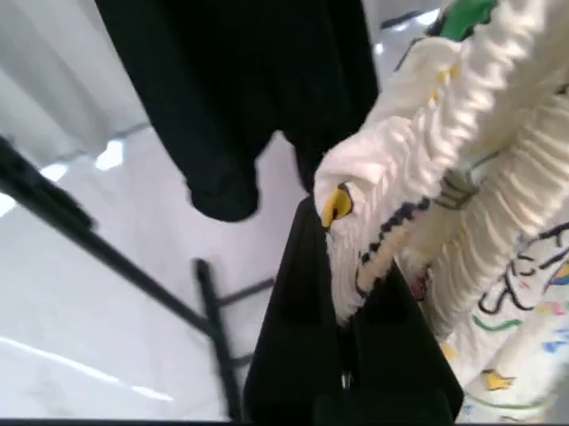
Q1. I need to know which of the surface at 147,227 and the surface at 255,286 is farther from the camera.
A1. The surface at 147,227.

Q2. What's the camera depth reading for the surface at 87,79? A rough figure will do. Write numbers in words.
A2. One thousand sixty-five millimetres.

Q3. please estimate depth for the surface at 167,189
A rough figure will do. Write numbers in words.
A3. One thousand one hundred fourteen millimetres.

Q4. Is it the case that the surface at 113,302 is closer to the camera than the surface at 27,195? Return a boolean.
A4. False

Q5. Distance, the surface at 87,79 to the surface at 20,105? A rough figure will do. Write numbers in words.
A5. One hundred eighty millimetres.

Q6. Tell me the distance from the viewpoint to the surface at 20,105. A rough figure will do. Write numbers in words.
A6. One thousand thirty millimetres.

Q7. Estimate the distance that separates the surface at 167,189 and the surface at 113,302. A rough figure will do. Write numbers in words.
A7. Three hundred forty-one millimetres.

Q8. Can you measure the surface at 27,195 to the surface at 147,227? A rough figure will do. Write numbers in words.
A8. Six hundred sixty-one millimetres.

